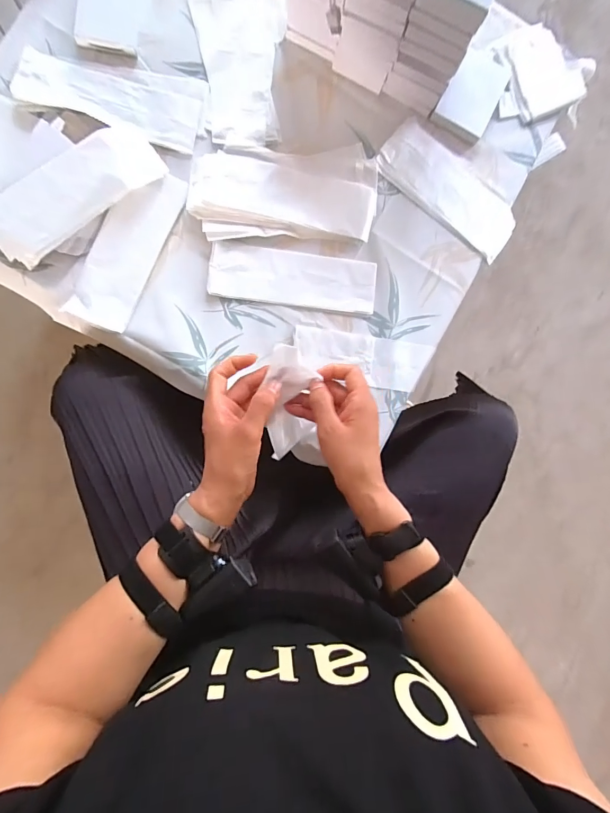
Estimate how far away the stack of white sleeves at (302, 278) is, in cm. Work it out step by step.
Edges: (208, 266), (375, 291)
Physical size ≈ 26.4 cm
Apparent size = √((375 - 208)² + (291 - 266)²) = 169 px
Focal length ≈ 400 px
Depth = focal length × physical size / apparent size = 400 × 26.4 / 169 = 62.5 cm
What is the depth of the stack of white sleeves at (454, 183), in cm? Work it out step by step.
Edges: (387, 139), (508, 240)
Physical size ≈ 25.7 cm
Apparent size = √((508 - 387)² + (240 - 139)²) = 158 px
Depth = focal length × physical size / apparent size = 400 × 25.7 / 158 = 65.1 cm
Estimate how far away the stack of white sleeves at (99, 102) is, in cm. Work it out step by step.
Edges: (18, 63), (204, 124)
Physical size ≈ 29.3 cm
Apparent size = √((204 - 18)² + (124 - 63)²) = 196 px
Depth = focal length × physical size / apparent size = 400 × 29.3 / 196 = 59.8 cm
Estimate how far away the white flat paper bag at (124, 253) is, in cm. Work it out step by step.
Edges: (168, 174), (95, 327)
Physical size ≈ 25.0 cm
Apparent size = √((168 - 95)² + (327 - 174)²) = 170 px
Depth = focal length × physical size / apparent size = 400 × 25.0 / 170 = 58.8 cm
